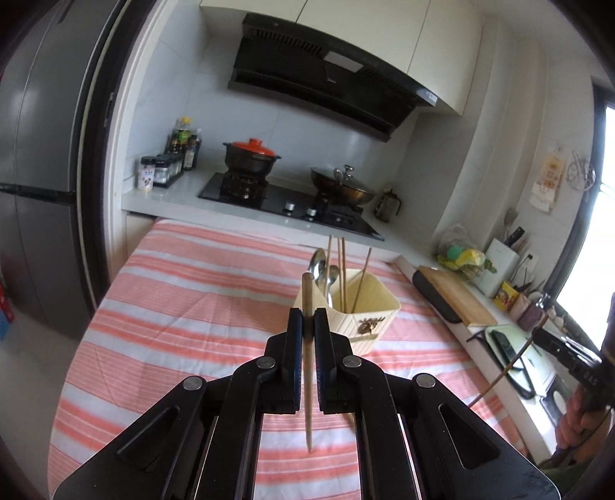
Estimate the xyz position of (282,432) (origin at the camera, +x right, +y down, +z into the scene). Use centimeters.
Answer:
(-3.2, 24.4, 25.7)

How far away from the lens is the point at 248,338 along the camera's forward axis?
0.386 metres

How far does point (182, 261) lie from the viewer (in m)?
0.501

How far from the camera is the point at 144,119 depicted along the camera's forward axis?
1.797 ft

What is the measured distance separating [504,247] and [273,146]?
48.85 inches

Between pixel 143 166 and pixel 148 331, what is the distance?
55.7cm

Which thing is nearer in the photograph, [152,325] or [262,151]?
[152,325]

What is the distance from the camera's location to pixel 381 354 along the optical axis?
453 millimetres

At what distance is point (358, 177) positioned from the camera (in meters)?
1.317

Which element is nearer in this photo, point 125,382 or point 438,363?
point 125,382

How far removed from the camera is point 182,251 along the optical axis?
0.534m

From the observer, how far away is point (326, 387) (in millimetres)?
71

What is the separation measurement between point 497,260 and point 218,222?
1156 mm

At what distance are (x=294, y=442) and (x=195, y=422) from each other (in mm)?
283

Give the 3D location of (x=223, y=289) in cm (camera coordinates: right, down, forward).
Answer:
(-17.3, 7.3, 47.8)

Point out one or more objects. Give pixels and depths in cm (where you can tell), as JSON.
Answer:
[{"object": "cream utensil holder", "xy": [367, 319], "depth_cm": 36.5}, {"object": "wooden chopstick", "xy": [308, 369]}]

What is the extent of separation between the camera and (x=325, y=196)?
103.1 cm

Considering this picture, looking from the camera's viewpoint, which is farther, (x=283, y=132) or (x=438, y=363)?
(x=283, y=132)
